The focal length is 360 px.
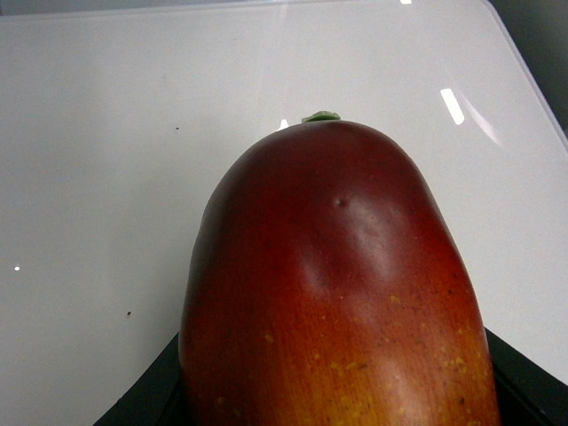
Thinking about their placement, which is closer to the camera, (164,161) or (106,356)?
(106,356)

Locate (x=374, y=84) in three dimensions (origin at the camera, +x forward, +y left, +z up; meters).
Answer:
(0.164, -0.038, 0.063)

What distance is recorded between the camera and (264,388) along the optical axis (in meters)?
0.058

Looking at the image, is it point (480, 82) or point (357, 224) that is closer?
point (357, 224)

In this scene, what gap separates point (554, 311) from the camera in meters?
0.144

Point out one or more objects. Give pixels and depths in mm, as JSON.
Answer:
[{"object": "mango", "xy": [337, 265], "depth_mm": 62}, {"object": "platter", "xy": [89, 177], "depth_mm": 132}]

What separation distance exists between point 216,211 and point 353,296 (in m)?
0.033

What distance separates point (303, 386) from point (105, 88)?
0.143 m

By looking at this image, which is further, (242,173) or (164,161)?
(164,161)

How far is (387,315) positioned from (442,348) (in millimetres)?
11

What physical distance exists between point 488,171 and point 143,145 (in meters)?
0.149

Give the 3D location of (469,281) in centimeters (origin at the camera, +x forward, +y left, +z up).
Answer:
(7.1, -3.5, -1.2)

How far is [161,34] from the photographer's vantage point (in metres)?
0.155

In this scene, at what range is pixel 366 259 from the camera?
0.207 ft

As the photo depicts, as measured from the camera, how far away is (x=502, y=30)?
18.7 centimetres

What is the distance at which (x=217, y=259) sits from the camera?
6.7cm

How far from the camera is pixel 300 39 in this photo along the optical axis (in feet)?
0.541

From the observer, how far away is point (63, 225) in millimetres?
124
